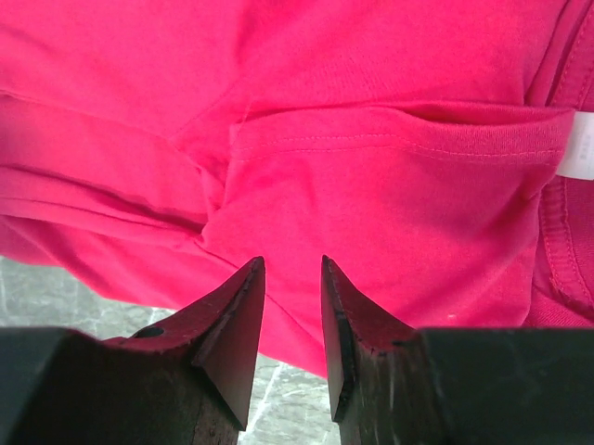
Could you work out the 3D offset from the gripper's fingertips to the white label? Three numbers please, in cm, along the camera axes: x right, y up, z forward.
(11.3, 4.0, -0.7)
